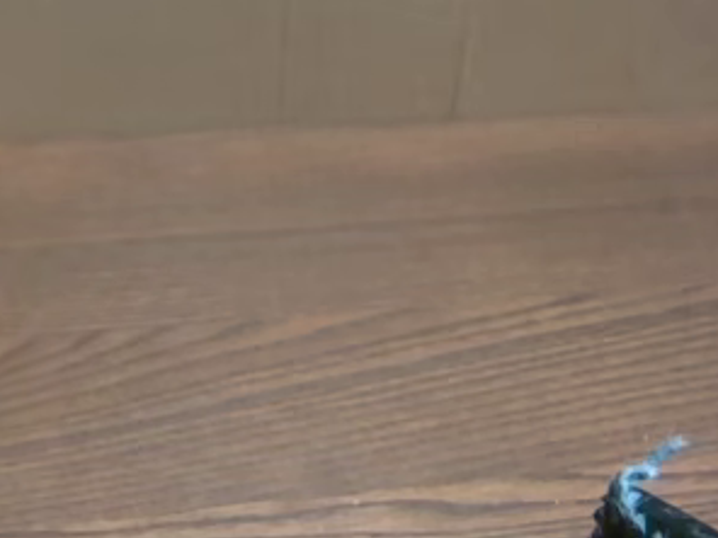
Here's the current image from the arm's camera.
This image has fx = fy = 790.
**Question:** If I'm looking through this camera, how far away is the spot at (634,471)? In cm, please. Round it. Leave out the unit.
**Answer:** 35

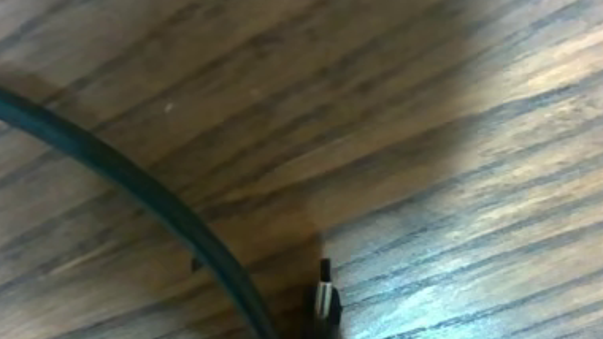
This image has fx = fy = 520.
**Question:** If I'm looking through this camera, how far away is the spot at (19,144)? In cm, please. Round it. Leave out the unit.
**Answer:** 8

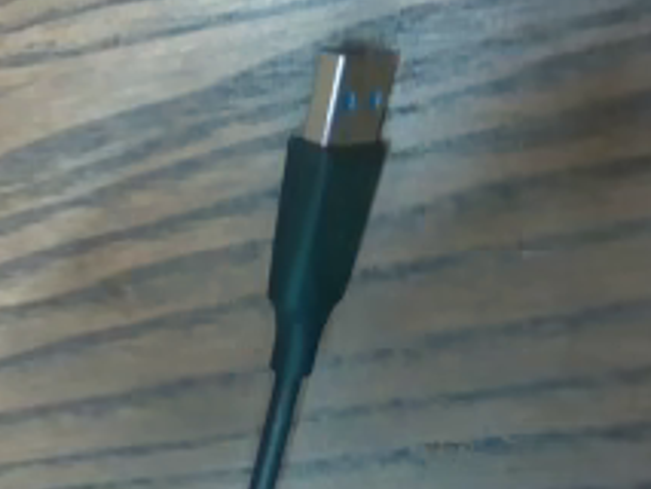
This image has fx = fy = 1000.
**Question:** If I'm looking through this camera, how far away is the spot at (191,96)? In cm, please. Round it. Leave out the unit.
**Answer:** 16

